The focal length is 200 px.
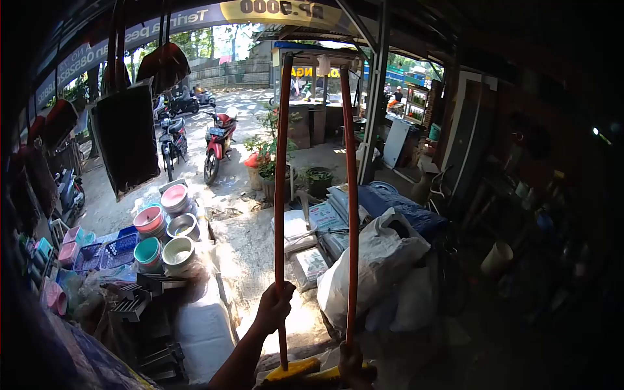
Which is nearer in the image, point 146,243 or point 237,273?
point 146,243

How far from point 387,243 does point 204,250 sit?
1.206m

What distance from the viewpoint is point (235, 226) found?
6.901ft

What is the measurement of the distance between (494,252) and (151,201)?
3.347 meters

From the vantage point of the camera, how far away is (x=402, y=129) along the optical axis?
10.316ft

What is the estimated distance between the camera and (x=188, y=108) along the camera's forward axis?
7.080 meters

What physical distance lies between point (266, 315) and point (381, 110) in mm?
1855

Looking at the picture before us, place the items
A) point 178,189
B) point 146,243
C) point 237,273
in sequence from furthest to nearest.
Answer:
1. point 237,273
2. point 178,189
3. point 146,243

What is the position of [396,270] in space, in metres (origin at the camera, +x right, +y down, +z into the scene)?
(0.465, 0.408, 1.007)

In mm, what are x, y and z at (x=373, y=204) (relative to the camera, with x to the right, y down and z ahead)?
(545, 65, 1756)

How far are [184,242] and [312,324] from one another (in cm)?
109.0

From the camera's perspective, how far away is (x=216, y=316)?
3.058ft

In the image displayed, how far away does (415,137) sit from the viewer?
10.211 ft

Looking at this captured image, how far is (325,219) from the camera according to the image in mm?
2075

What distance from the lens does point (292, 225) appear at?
189.1cm

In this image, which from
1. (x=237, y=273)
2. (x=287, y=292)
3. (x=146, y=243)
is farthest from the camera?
(x=237, y=273)

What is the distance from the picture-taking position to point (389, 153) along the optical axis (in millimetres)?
3549

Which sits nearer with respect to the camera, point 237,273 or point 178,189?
point 178,189

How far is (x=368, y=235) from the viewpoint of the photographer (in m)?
1.158

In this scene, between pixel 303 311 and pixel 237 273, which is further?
pixel 237 273

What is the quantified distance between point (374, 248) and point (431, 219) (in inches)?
24.33

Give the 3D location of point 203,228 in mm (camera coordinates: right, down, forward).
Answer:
(-896, 250, 1455)

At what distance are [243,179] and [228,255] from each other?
1.470 metres
